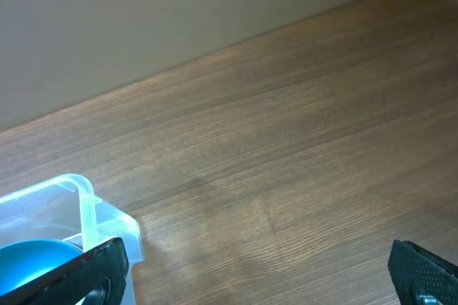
Q1. Measure the sideways offset of the blue bowl at pixel (28, 257) from the jaws. Report lengths in cm. No need to be exact.
A1. 29 left

Q2. Question for the scene: gripper goes 39 centimeters ahead in its facing direction — is the container at pixel (55, 210) still beyond it?
A2. No.

Q3. Is the container at pixel (55, 210) right of the gripper or left of it?
A3. left

Q4. Looking through the wrist camera, do I go up or down to face the blue bowl at pixel (28, 257) head-on?
A4. down

